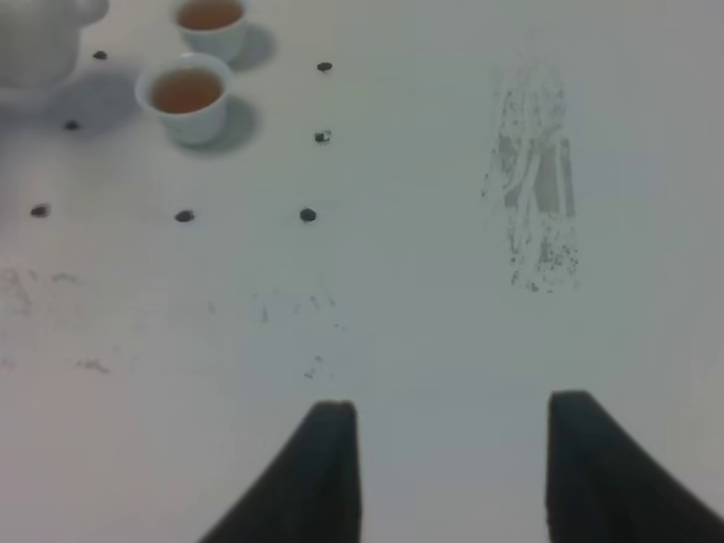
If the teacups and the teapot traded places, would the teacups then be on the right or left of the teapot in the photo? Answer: left
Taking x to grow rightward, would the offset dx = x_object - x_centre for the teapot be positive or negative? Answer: negative
